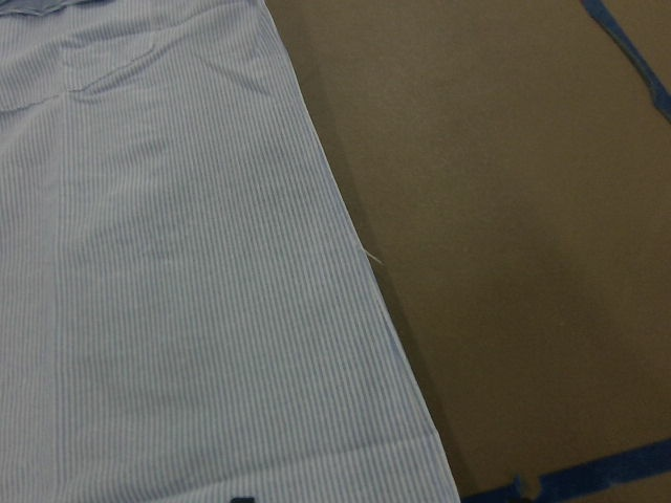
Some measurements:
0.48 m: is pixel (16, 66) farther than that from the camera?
nope
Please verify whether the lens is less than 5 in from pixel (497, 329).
nope
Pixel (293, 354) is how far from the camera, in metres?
0.211 m
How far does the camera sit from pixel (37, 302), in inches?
9.6 in
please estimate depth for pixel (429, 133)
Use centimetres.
24.6 cm
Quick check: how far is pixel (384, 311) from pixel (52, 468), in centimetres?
15.8 cm
